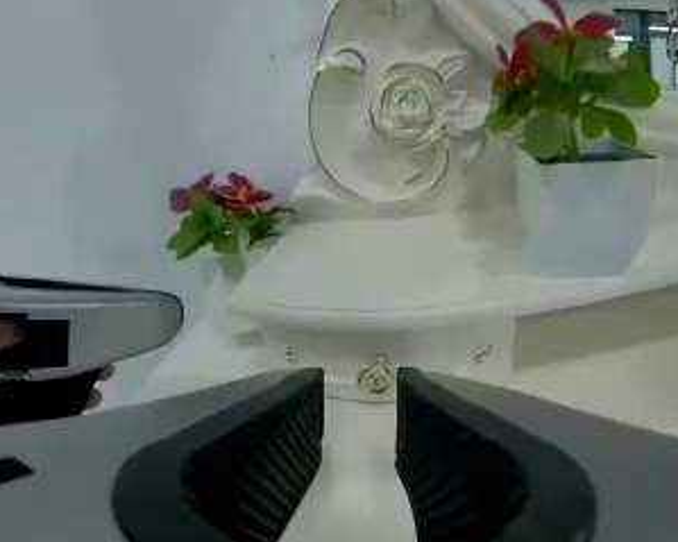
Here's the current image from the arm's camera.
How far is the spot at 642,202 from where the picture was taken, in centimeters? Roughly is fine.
Looks like 13 centimeters.

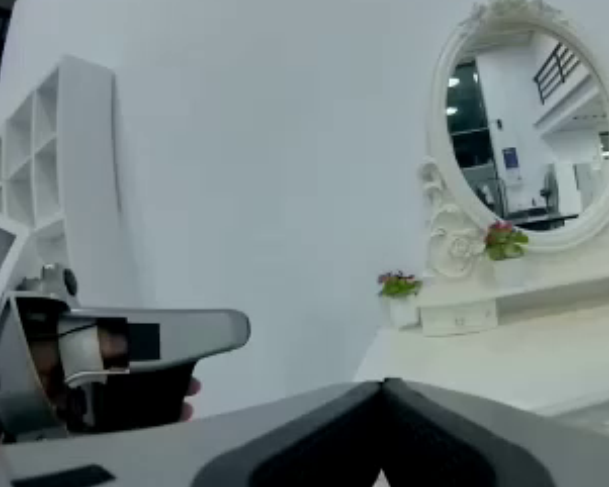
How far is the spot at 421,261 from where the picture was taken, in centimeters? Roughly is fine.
Looks like 75 centimeters.

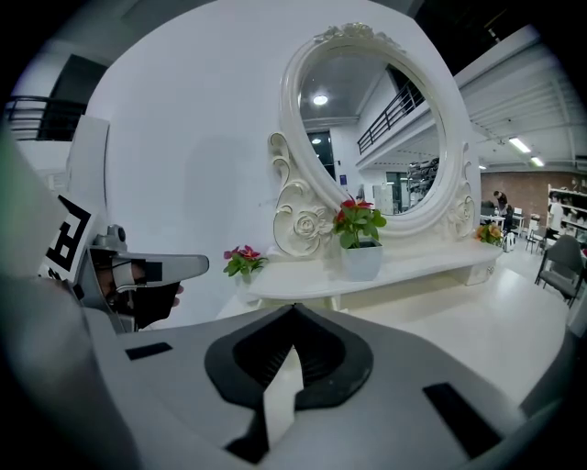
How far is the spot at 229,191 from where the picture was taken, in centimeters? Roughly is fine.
Looks like 36 centimeters.

